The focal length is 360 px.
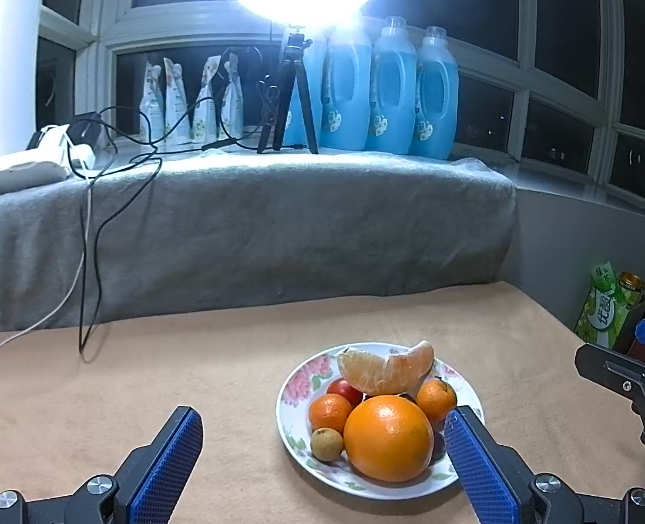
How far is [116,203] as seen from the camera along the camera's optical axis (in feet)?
1.216

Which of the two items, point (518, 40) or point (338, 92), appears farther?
point (518, 40)

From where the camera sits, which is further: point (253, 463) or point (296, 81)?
point (296, 81)

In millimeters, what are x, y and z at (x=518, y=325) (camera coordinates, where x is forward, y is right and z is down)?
(458, 280, 83)

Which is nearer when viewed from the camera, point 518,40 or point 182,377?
point 182,377

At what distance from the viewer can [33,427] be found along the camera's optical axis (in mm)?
241

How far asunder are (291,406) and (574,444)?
28.3 centimetres

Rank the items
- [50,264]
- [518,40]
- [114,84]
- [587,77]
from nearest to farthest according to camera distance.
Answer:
[50,264]
[114,84]
[518,40]
[587,77]

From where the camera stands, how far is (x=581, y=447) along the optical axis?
25.3cm

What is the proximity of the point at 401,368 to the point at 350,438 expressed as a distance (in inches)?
3.74

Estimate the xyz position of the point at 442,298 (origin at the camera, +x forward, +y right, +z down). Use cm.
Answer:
(52.0, 18.0, 5.1)

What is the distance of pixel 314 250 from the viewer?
46.7 centimetres

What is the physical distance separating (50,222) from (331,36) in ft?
1.984

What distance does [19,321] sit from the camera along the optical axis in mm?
371

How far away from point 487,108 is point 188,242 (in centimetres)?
137.5

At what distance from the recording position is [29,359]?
326 mm

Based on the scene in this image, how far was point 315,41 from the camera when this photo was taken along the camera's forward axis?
1.949 feet

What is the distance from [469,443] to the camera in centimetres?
9.2

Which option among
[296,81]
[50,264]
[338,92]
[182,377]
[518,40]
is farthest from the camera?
[518,40]

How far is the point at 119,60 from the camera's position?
2.936 ft

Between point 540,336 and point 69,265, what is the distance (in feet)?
2.083

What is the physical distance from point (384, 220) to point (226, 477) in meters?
0.363

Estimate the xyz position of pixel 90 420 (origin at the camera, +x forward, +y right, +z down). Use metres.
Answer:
(0.268, -0.223, 0.142)
